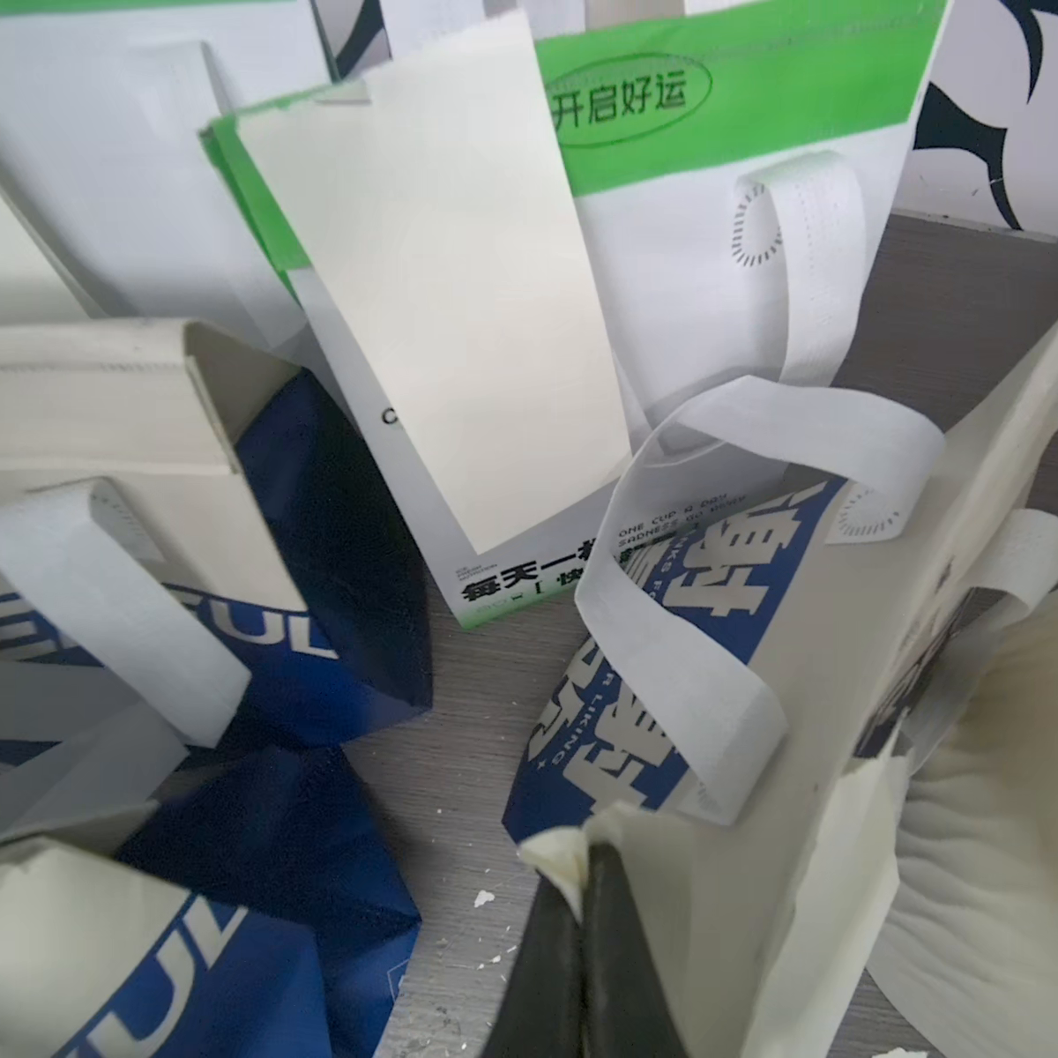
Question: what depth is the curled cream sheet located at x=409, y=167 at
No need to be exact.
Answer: 14 cm

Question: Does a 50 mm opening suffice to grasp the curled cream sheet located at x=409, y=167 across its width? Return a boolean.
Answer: false

